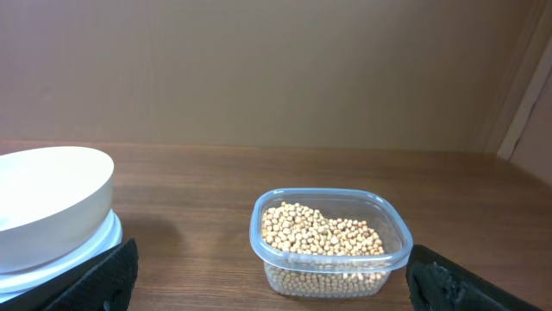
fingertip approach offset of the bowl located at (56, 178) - 23.7cm.
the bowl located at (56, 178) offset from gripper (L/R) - Left by 28.0cm.
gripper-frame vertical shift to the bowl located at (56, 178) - Down by 10.3cm.
